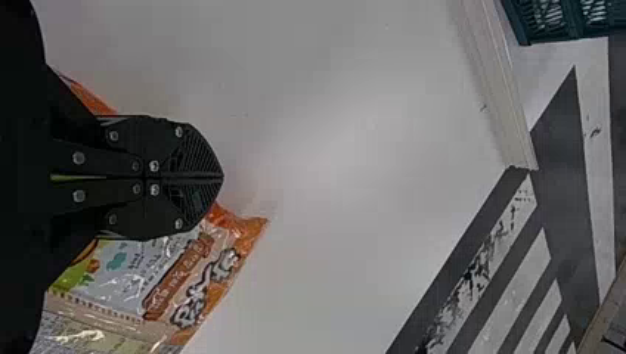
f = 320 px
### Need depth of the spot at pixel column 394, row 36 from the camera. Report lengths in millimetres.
Approx. 327mm

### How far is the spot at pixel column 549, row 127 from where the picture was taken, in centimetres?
Approx. 237.4cm

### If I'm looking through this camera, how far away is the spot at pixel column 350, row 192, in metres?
Approx. 0.341m

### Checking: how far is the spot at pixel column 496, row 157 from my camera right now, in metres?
Approx. 0.499m

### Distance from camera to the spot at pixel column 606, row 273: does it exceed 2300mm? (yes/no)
Yes

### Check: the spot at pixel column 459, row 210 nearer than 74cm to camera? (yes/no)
Yes

